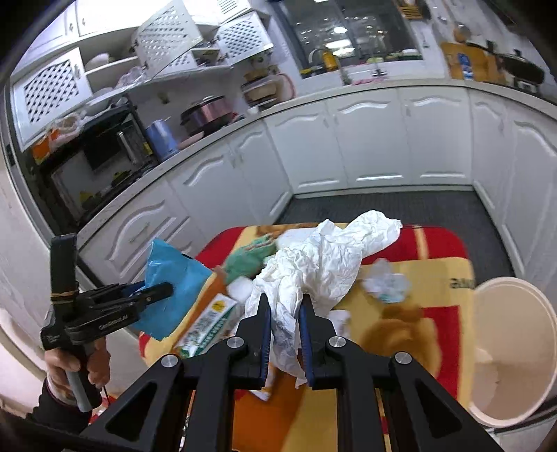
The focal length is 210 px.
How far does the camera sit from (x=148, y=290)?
20.0 cm

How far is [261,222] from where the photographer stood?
52.23 inches

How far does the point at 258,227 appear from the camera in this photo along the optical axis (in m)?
0.517

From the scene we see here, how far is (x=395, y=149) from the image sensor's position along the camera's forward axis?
109.5 centimetres

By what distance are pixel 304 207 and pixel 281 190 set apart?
0.213 meters

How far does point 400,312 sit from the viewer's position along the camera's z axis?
0.754 ft

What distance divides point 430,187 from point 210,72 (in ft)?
5.669

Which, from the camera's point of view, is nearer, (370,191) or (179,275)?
(179,275)

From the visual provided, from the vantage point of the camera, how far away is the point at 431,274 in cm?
24.6

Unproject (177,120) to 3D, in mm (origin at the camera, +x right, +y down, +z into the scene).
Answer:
(-716, -871, 1172)

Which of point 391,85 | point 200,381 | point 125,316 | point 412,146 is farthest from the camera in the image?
point 412,146

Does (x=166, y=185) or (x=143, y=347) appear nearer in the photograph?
(x=143, y=347)

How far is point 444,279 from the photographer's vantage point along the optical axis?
23.0 cm

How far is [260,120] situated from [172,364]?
1515mm

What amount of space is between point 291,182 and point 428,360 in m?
1.567

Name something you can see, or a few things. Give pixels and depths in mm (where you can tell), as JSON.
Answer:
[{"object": "cream bin", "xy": [515, 355]}, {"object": "crumpled white paper", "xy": [324, 261]}, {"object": "small crumpled wad", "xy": [386, 282], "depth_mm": 239}]

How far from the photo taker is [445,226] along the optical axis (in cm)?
90.3

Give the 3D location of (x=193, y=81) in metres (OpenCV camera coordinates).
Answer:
(-0.680, -1.282, 1.198)
